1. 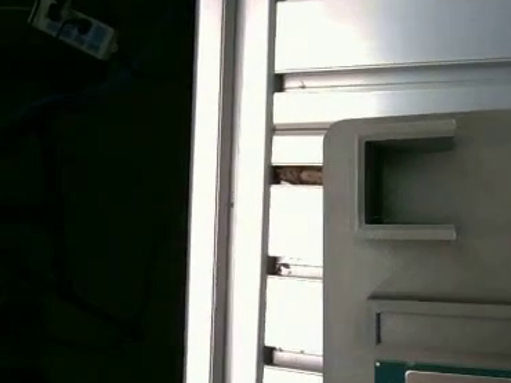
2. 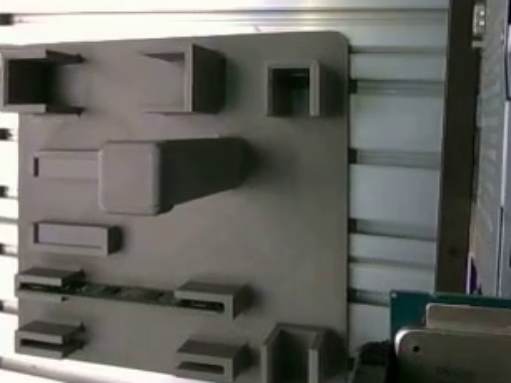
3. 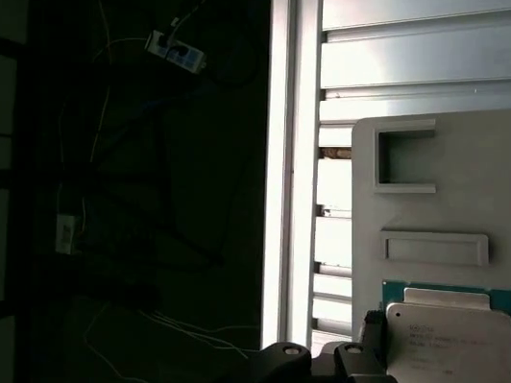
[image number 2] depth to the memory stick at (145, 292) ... 0.387 m
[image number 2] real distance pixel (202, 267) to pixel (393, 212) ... 0.112 m
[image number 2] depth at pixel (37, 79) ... 0.395 m
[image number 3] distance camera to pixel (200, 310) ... 1.149 m
